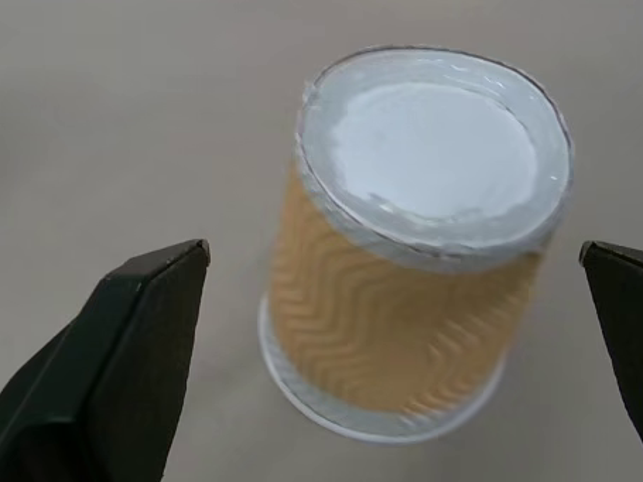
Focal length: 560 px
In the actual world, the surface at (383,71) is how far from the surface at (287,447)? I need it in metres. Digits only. 0.101
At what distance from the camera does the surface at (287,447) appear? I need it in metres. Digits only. 0.152
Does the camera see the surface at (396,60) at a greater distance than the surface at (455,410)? No.
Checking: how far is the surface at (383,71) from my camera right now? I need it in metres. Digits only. 0.119
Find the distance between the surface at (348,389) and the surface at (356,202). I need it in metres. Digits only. 0.063
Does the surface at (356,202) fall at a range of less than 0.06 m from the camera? No.
